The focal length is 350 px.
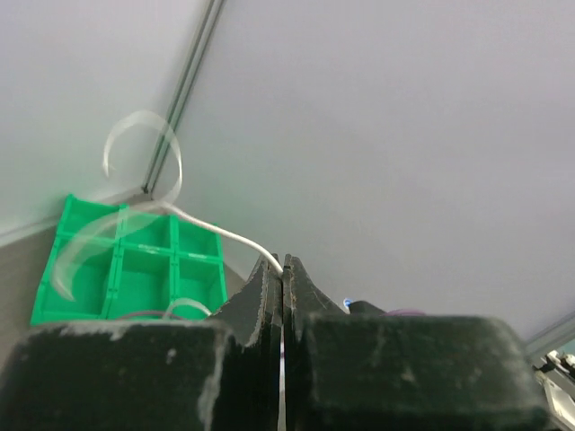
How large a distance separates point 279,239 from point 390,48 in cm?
52.0

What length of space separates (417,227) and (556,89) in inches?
13.65

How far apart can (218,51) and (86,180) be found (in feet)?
1.476

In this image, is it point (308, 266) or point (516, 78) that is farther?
point (308, 266)

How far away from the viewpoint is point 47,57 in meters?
0.588

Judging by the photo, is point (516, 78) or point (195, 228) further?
point (195, 228)

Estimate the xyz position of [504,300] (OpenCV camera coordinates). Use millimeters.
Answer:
(457, 176, 739)

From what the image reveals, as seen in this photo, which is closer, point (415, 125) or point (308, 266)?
point (415, 125)

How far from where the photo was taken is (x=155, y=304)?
2.610 feet

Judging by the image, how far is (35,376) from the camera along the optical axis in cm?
3.1

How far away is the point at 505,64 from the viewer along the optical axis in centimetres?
61.3

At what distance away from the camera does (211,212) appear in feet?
3.359

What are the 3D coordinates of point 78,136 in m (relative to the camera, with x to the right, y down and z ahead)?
(-0.450, -0.175, 0.750)

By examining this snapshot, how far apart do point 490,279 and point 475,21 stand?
50.3 centimetres

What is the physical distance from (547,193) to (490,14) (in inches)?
13.20

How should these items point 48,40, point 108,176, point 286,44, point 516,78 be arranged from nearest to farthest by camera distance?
point 48,40, point 516,78, point 286,44, point 108,176

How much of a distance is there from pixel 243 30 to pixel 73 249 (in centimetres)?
61.2

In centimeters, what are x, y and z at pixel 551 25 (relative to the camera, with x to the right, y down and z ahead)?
(43.0, -31.4, 57.2)

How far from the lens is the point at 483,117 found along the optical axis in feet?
2.139

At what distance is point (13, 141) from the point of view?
2.077ft

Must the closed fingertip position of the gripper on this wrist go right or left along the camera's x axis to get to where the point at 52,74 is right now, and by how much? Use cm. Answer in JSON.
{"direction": "left", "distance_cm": 41.1}

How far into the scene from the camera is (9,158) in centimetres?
64.7

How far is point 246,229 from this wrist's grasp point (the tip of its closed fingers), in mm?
846

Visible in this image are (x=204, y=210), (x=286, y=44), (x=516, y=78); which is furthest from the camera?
(x=204, y=210)

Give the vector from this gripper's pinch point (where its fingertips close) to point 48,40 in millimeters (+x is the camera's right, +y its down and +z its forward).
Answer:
(-391, -308, 423)

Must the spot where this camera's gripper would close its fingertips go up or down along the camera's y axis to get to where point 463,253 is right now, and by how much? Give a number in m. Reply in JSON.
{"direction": "down", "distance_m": 0.059}

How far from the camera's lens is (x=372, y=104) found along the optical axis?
0.735 m
